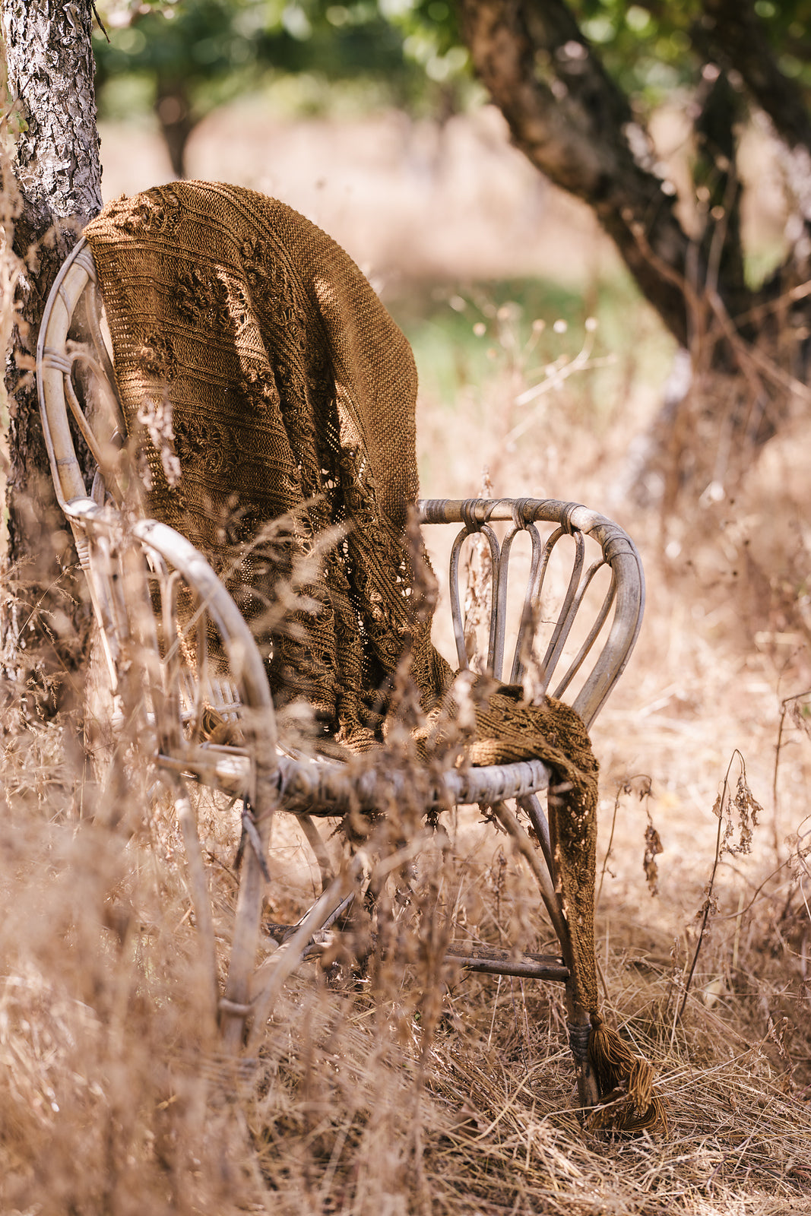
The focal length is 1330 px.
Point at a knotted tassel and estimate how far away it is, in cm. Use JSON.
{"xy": [622, 1085], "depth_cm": 159.7}
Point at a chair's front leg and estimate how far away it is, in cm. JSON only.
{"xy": [580, 1049], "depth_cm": 161.6}
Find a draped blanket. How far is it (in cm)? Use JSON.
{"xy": [312, 451], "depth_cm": 172.7}
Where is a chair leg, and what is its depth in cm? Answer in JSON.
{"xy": [197, 894], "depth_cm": 134.5}
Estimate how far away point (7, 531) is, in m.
1.758
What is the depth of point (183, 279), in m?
1.636
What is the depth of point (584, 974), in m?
1.589
